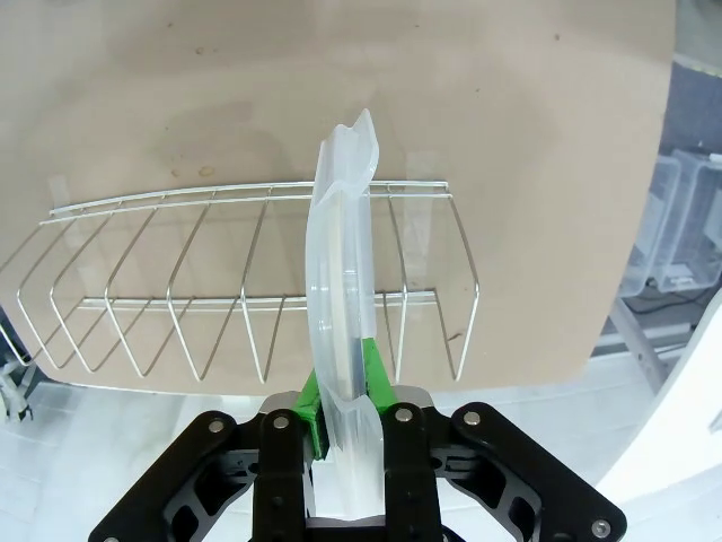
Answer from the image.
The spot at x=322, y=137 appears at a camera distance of 236 mm.
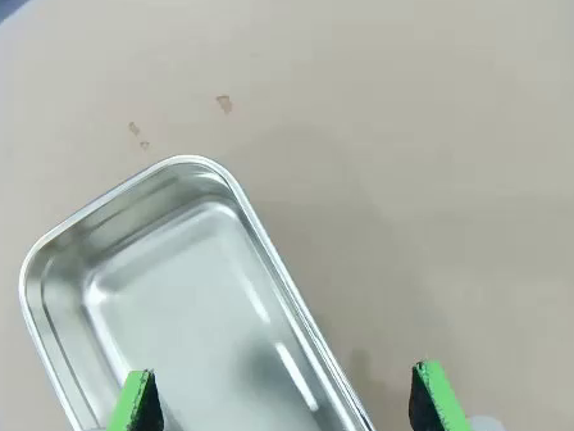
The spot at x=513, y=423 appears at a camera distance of 222 mm.
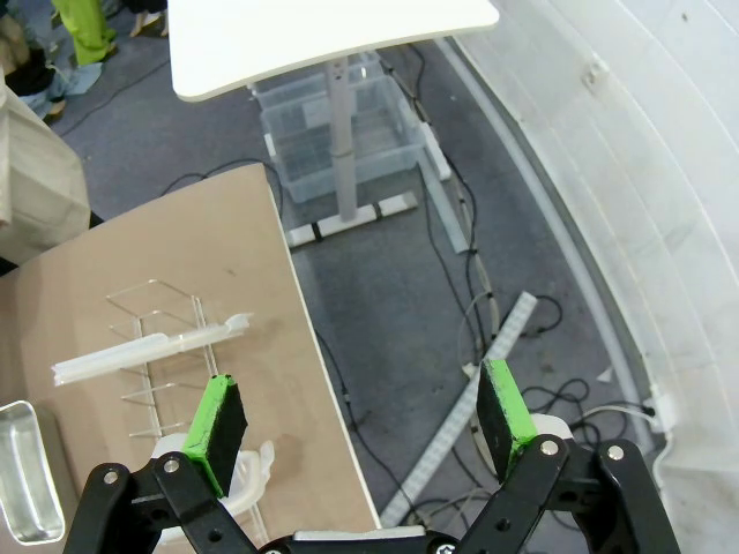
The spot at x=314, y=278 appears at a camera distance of 1411 mm.
